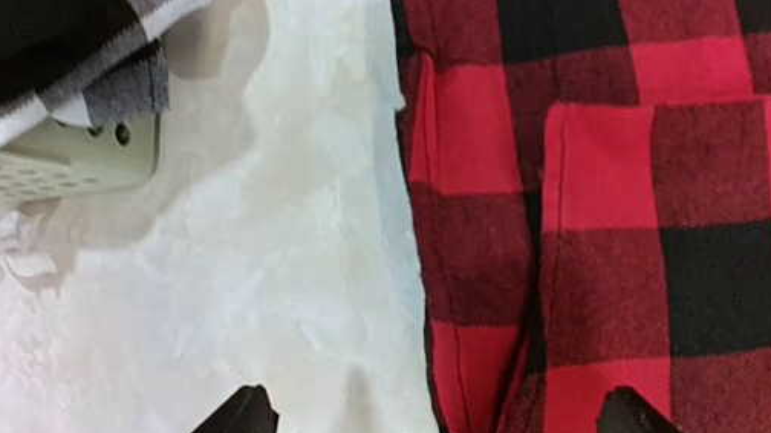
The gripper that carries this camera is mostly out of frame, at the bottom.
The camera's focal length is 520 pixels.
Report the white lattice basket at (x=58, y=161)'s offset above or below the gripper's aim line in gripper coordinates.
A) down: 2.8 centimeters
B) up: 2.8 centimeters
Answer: B)
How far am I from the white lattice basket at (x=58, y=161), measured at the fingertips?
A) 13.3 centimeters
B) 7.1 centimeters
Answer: A)
